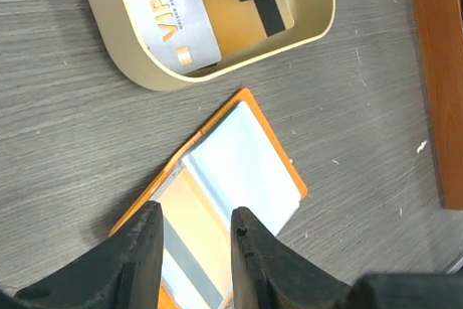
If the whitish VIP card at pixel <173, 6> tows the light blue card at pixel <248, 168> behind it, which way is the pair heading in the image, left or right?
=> left
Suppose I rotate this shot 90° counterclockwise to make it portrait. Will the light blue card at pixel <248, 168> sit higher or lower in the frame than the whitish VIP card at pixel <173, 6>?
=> higher
